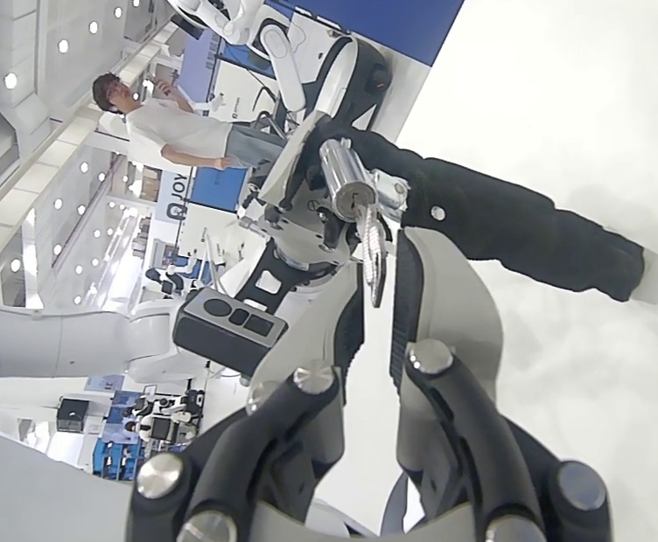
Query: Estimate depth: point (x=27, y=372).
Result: The camera is 528 mm from point (x=27, y=372).
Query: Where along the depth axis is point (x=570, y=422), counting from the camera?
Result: Depth: 315 mm.
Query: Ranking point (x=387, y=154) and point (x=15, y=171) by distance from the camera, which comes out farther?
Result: Point (x=15, y=171) is further away.
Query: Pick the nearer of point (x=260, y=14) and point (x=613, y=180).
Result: That's point (x=613, y=180).
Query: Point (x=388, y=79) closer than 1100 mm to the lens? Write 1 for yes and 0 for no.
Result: 0
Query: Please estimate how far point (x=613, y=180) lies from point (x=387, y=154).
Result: ~216 mm
